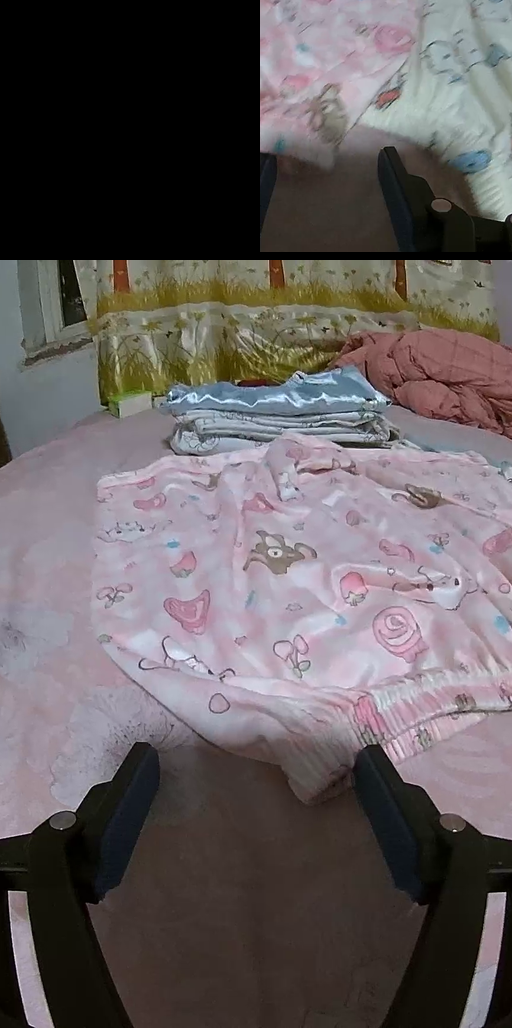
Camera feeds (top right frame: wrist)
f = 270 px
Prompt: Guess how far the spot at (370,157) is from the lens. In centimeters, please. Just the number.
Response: 12.9

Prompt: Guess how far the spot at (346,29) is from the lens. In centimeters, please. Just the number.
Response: 17.1

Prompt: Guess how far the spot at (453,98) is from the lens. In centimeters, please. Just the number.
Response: 13.9

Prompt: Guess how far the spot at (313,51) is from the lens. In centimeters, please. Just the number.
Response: 14.5

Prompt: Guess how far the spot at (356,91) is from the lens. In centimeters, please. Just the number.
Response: 13.3

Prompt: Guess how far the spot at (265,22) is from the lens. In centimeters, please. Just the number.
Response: 15.2

